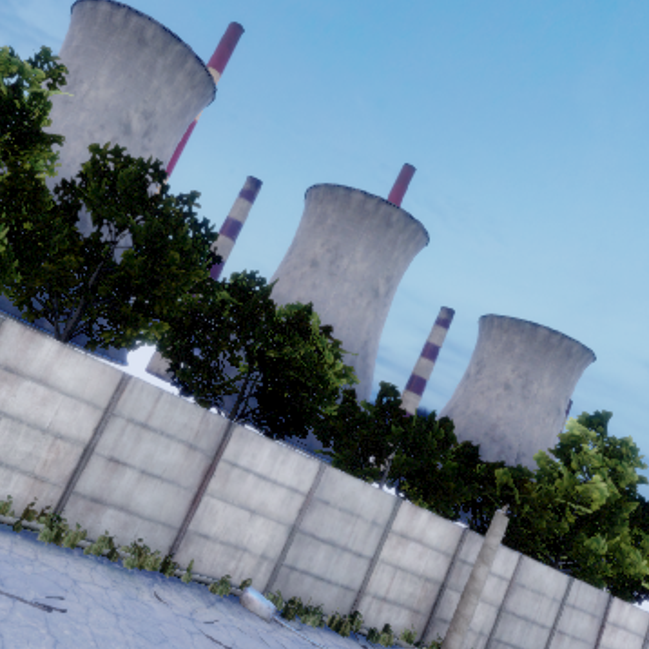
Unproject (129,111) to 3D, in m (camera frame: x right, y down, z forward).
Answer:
(-26.90, -29.35, 74.69)

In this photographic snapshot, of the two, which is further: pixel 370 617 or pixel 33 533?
pixel 370 617

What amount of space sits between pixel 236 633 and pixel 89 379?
6156 mm

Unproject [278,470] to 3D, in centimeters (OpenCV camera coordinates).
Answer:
(-131, 373, 1528)

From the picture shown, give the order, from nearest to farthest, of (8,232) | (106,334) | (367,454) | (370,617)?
(8,232) < (106,334) < (370,617) < (367,454)

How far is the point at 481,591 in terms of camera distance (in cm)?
1829

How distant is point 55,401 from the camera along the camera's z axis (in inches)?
469

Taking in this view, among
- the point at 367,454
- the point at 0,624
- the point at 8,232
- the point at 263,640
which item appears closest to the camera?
the point at 0,624

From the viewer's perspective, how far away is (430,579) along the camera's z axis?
61.7 ft

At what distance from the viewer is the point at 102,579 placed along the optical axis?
37.1 ft

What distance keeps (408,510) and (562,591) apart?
8105 mm

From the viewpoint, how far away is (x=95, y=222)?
1573 cm

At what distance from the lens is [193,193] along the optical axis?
16904mm

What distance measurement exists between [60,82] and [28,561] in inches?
469

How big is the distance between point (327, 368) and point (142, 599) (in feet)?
36.6

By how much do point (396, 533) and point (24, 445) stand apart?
10908 millimetres

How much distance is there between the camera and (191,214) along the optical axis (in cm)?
1652

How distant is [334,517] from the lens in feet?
54.2

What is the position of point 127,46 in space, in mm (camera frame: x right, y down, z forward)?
(-26968, -38139, 73726)

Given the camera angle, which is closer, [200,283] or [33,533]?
[33,533]

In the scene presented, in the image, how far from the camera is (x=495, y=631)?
20.6m

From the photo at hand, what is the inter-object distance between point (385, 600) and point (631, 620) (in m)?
12.5
